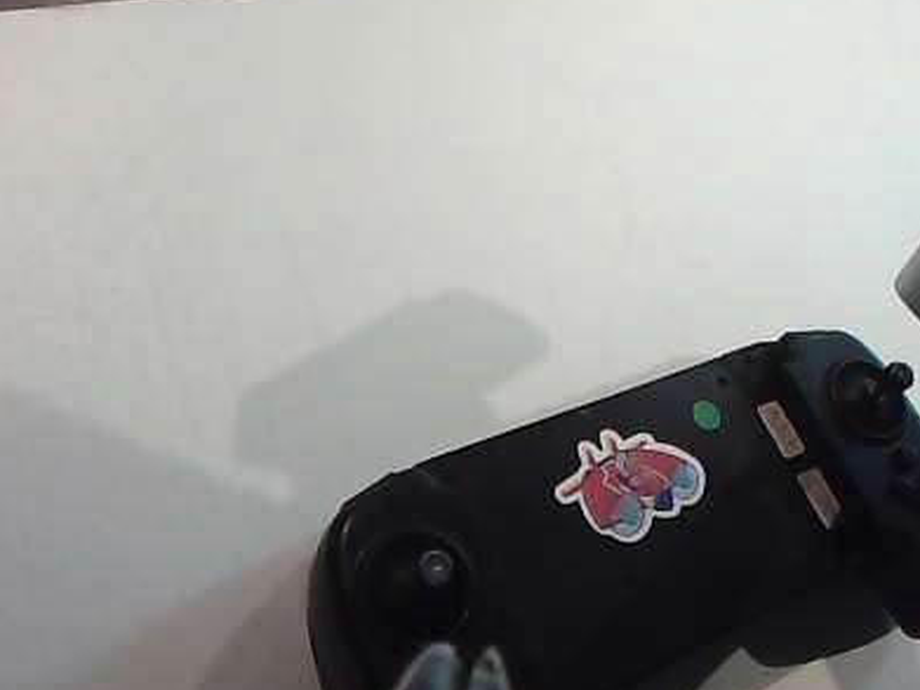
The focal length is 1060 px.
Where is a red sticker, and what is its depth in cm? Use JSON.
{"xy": [629, 481], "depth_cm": 33.2}
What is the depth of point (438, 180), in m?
0.387
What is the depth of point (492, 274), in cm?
38.0
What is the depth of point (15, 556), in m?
0.280
